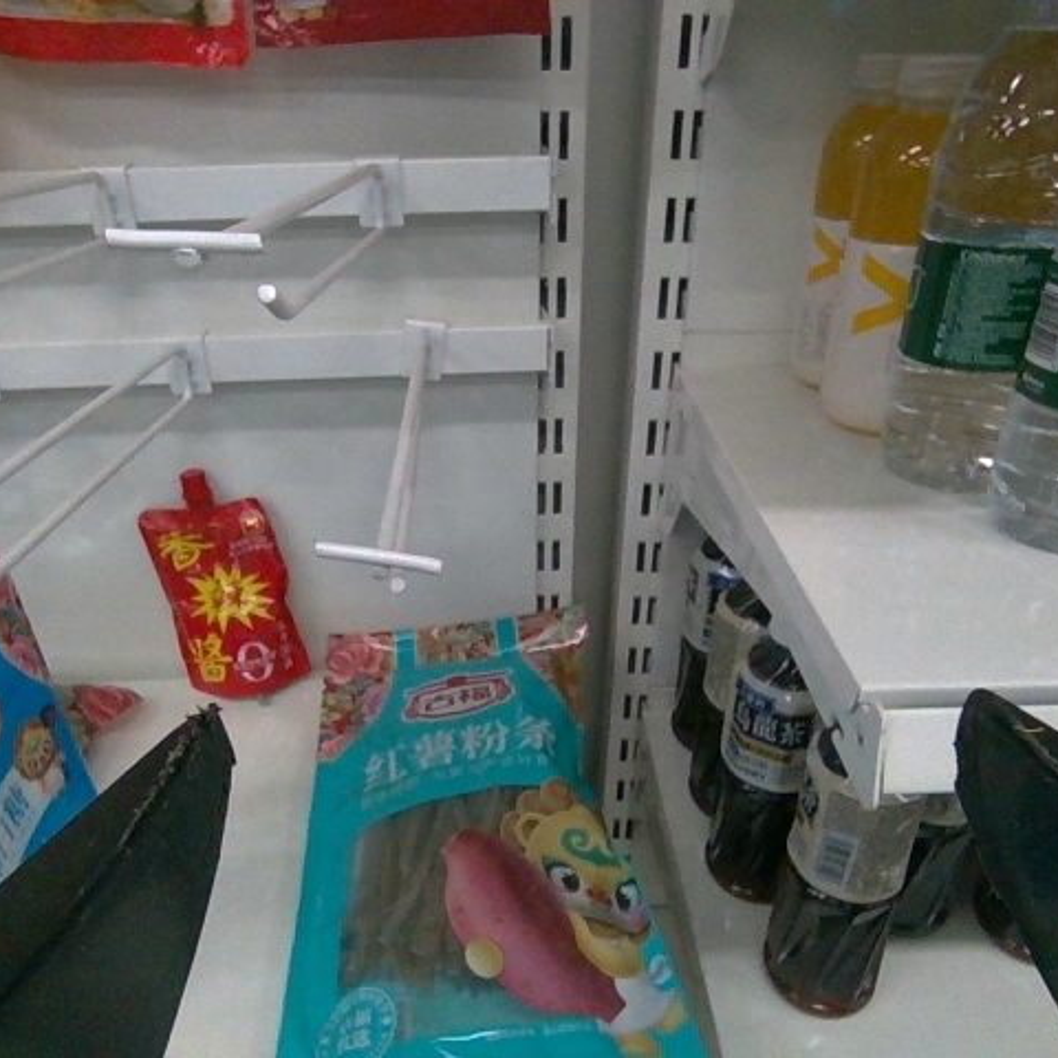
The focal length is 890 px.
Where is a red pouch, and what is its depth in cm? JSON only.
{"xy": [214, 552], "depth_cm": 62.5}
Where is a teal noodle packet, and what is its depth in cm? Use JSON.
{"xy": [474, 920], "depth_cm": 44.4}
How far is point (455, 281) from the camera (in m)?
0.56
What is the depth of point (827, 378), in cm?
50.3
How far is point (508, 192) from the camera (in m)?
0.51
